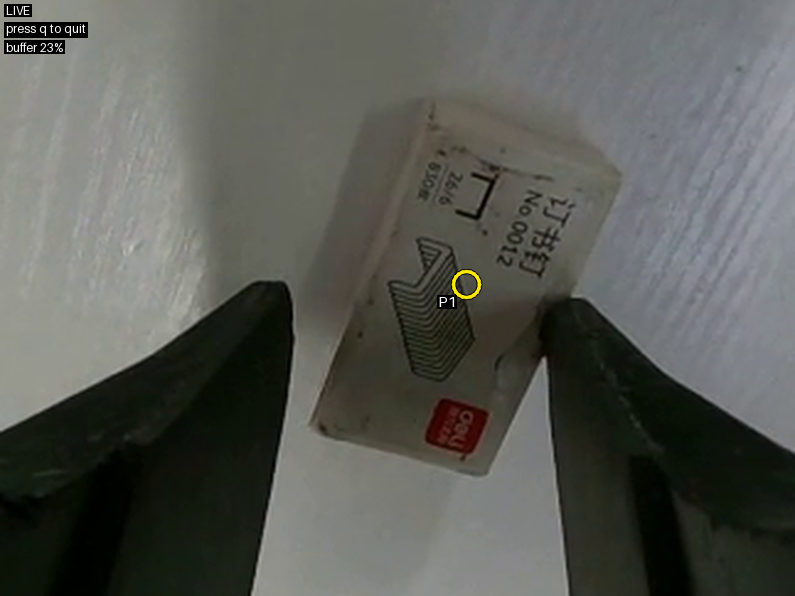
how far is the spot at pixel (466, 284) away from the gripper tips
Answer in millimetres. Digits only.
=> 11
